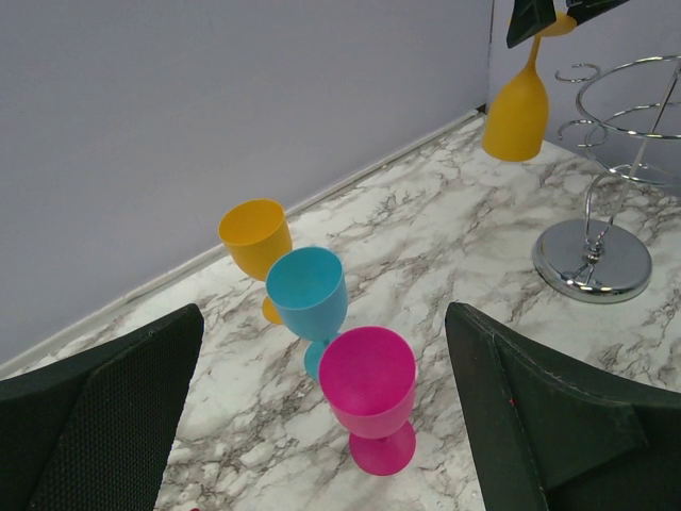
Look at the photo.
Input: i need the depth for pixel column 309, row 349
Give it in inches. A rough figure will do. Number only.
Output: 22
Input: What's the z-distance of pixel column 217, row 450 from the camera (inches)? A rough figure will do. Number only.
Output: 19
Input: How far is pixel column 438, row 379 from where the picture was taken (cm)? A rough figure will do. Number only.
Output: 50
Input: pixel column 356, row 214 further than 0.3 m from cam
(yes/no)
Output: yes
